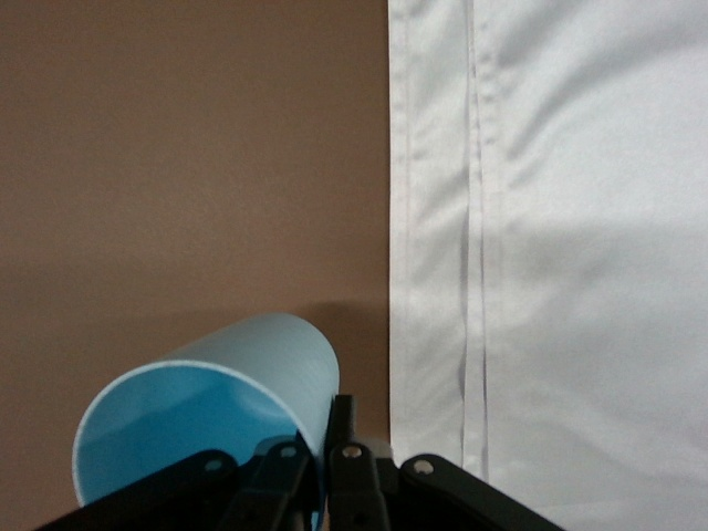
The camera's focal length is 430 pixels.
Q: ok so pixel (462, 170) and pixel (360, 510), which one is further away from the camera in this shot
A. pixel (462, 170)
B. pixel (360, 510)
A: A
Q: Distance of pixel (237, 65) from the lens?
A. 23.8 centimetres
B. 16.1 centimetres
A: A
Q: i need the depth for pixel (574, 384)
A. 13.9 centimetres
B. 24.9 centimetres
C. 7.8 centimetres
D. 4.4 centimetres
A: B
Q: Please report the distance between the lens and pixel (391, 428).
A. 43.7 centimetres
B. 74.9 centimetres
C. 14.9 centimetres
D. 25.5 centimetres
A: D
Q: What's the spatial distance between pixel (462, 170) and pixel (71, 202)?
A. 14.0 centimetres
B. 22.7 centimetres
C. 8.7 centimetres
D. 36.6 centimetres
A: B
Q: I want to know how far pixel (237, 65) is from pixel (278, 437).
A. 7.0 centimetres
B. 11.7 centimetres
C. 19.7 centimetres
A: C
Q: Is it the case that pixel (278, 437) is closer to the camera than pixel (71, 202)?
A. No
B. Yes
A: B
